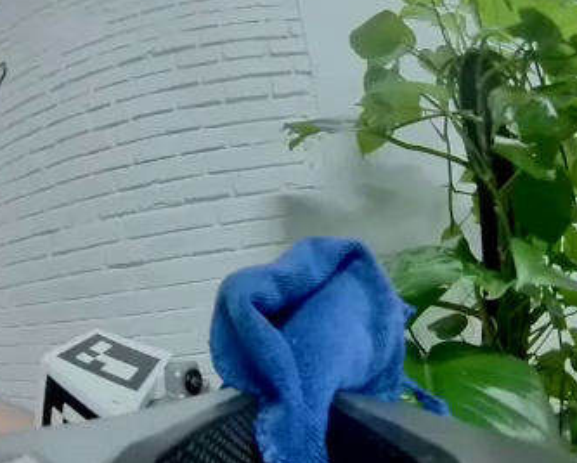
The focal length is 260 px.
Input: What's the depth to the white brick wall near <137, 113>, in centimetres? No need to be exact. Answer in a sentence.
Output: The white brick wall near <137, 113> appears at a camera distance of 64 centimetres.
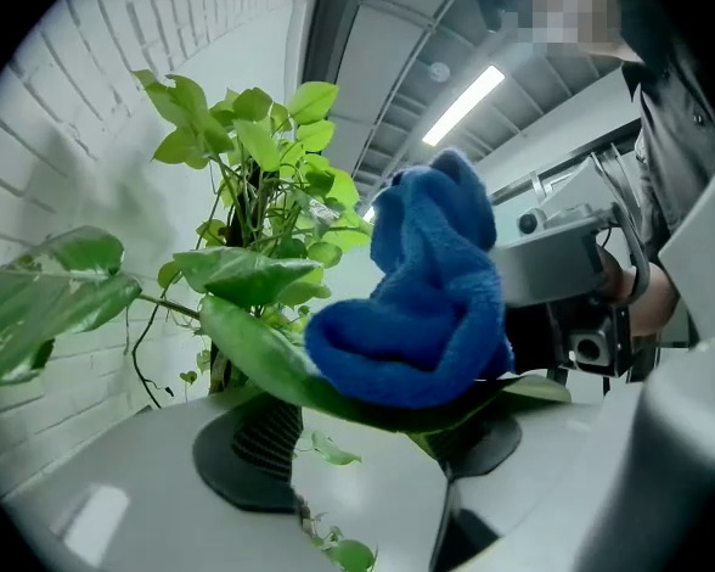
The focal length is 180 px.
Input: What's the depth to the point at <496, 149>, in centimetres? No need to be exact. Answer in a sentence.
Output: The point at <496, 149> appears at a camera distance of 187 centimetres.
